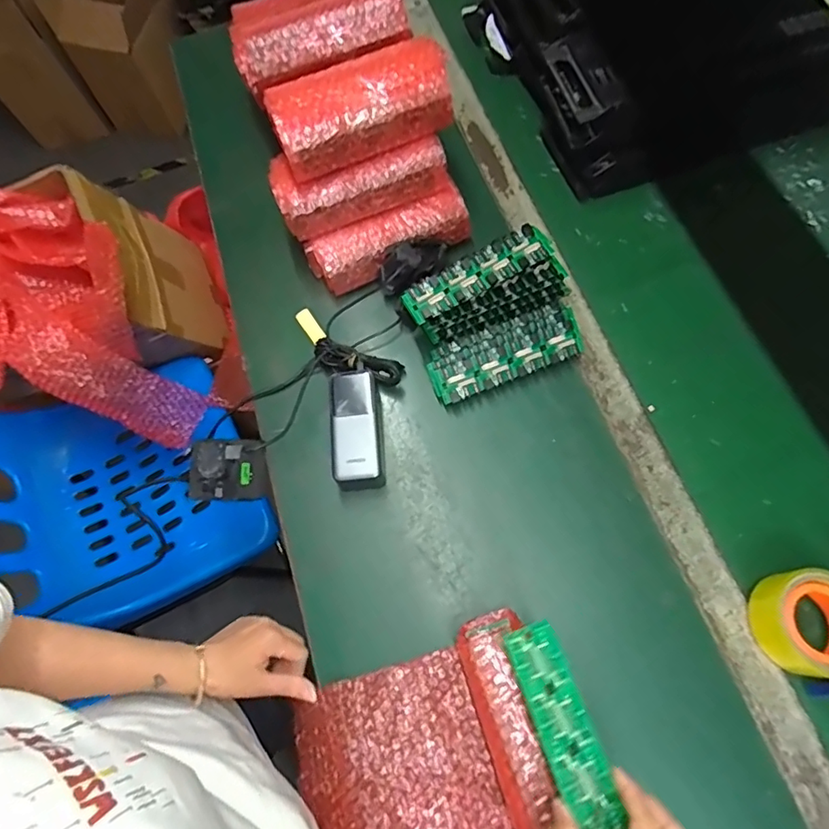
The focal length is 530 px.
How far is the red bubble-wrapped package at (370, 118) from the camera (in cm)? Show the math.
Opposite edges: (277, 138), (448, 75)
Actual span ≈ 21.1 cm
Span in the image = √((448 − 277)² + (138 − 75)²) = 182 px
Depth = focal length × actual span ÷ span in the image = 530 × 21.1 ÷ 182 = 61.4 cm
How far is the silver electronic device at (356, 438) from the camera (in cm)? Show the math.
Opposite edges: (352, 372), (359, 489)
Actual span ≈ 13.4 cm
Span in the image = √((359 − 352)² + (489 − 372)²) = 117 px
Depth = focal length × actual span ÷ span in the image = 530 × 13.4 ÷ 117 = 60.7 cm
